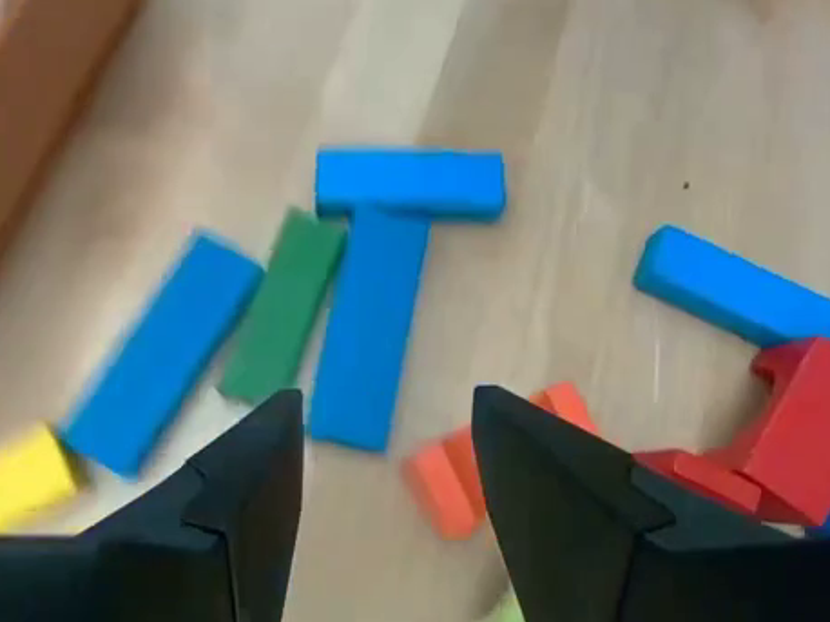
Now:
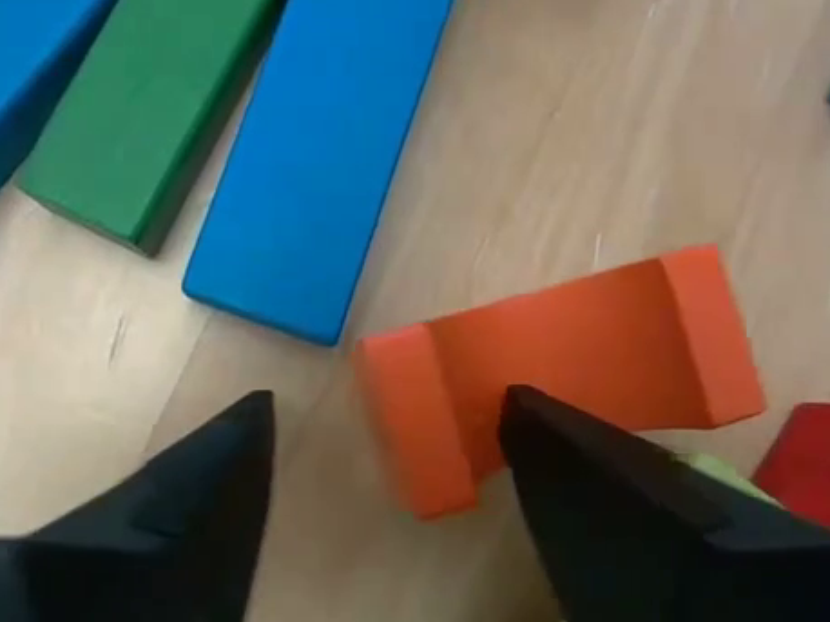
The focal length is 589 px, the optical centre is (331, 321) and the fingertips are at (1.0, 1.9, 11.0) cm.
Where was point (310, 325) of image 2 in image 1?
[369, 442]
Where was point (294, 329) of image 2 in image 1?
[360, 445]
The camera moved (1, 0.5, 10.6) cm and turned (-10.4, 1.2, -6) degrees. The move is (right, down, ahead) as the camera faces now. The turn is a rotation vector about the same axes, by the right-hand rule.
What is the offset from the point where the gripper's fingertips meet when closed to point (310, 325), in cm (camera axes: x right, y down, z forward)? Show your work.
Match in image 1: (369, 442)
Lens distortion: small
Corrected for the turn = (369, 442) rotated by (10.4, -1.2, 6) degrees = (349, 336)
Disparity in x = 349 − 310 = 39 px
Pixels from centre = 349 − 331 = 18 px
Depth = (focal length × move right − pixels from centre × move ahead) ÷ disparity = (589 × 1 − 18 × 10.6) ÷ 39 = (589 − 190.8) ÷ 39 = 398.2 ÷ 39 = 10.2 cm
Right of the camera = (x − centre x) × depth ÷ focal length = (310 − 331) × 10.2 ÷ 589 = -0.4 cm
Down from the camera = (y − centre y) × depth ÷ focal length = (325 − 321) × 10.2 ÷ 589 = 0.1 cm
From the fingertips = (right, down, depth) − fingertips = (-0.4, 0.1, 10.2) − (1.0, 1.9, 11.0) = (-1.4, -1.8, -0.8) cm
Would closing now pinch that exact spot? no
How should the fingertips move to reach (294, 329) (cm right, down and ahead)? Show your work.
Match in image 1: (360, 445)
Lens distortion: small
Corrected for the turn = (360, 445) rotated by (10.4, -1.2, 6) degrees = (340, 338)
Disparity in x = 340 − 294 = 46 px
Pixels from centre = 340 − 331 = 9 px
Depth = (focal length × move right − pixels from centre × move ahead) ÷ disparity = (589 × 1 − 9 × 10.6) ÷ 46 = (589 − 95.4) ÷ 46 = 493.6 ÷ 46 = 10.7 cm
Right of the camera = (x − centre x) × depth ÷ focal length = (294 − 331) × 10.7 ÷ 589 = -0.7 cm
Down from the camera = (y − centre y) × depth ÷ focal length = (329 − 321) × 10.7 ÷ 589 = 0.1 cm
From the fingertips = (right, down, depth) − fingertips = (-0.7, 0.1, 10.7) − (1.0, 1.9, 11.0) = (-1.7, -1.8, -0.3) cm
Would closing now pinch that exact spot? maybe
